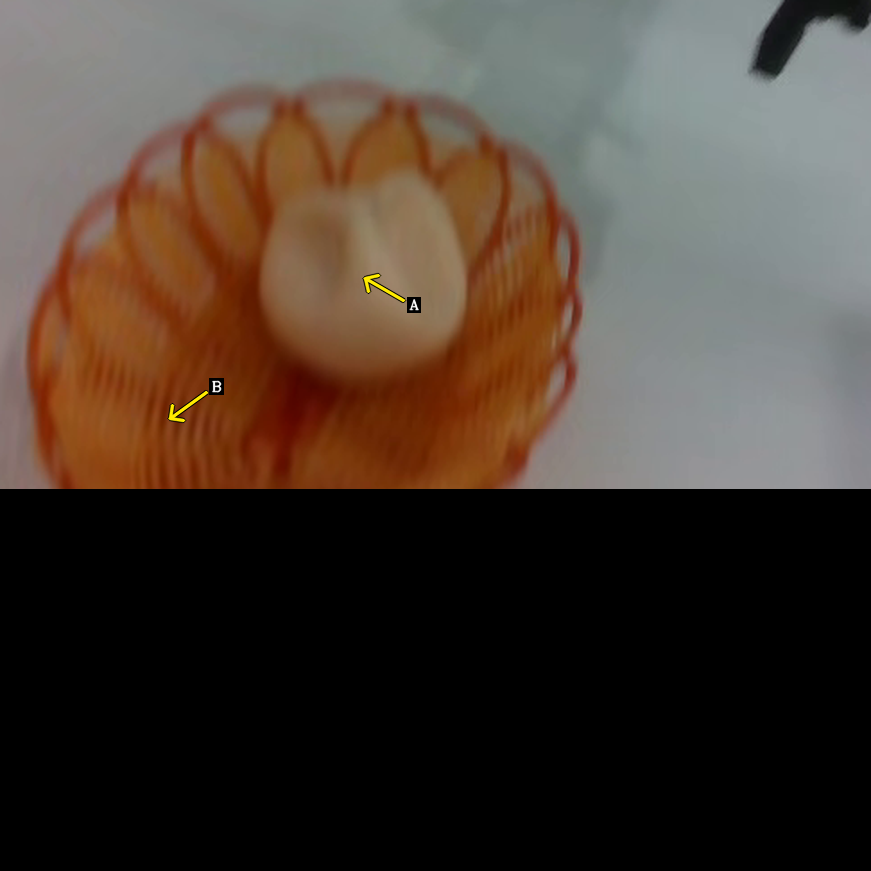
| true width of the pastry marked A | 5.6 cm |
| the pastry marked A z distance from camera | 28.0 cm |
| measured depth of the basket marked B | 27.7 cm |
